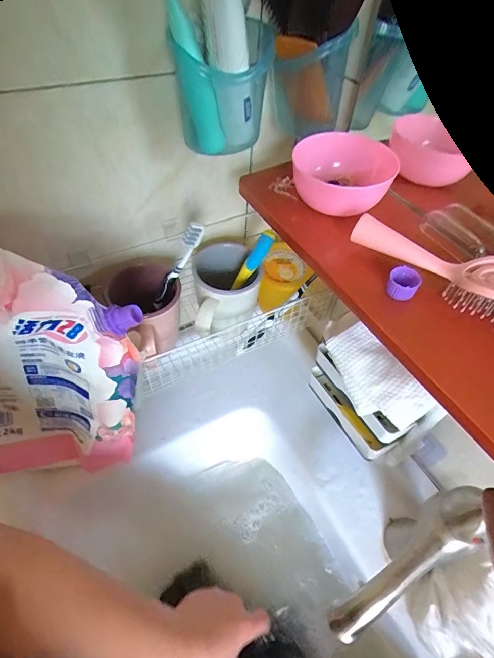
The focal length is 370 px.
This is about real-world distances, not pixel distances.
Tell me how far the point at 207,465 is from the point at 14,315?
13.31 inches

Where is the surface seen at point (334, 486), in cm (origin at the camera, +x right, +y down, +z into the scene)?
(10.9, 19.6, 46.7)

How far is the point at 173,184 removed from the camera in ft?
1.33

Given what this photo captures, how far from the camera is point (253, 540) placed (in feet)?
1.57

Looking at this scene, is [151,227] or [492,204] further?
[151,227]

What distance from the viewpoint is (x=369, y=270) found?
0.28 m

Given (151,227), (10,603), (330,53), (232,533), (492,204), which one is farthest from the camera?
(232,533)

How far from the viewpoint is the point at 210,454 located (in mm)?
530

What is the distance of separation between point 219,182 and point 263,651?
523 mm

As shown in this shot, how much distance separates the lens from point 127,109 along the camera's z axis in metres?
0.33

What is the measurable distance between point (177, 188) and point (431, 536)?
16.43 inches

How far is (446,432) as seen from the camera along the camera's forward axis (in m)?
0.41

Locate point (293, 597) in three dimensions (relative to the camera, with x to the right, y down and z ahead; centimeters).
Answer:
(5.6, 32.1, 44.8)

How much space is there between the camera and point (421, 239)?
0.32 meters

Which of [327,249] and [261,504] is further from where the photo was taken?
[261,504]

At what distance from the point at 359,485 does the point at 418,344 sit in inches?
10.68

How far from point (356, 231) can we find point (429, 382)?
12.0 cm

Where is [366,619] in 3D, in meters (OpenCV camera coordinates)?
(0.095, 0.230, 0.296)

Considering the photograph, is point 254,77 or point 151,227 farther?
point 151,227

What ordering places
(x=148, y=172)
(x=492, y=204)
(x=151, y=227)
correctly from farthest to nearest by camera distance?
(x=151, y=227) > (x=148, y=172) > (x=492, y=204)

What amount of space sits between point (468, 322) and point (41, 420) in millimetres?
433

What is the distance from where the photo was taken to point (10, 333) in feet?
1.01

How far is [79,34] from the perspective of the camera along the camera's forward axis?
265 millimetres
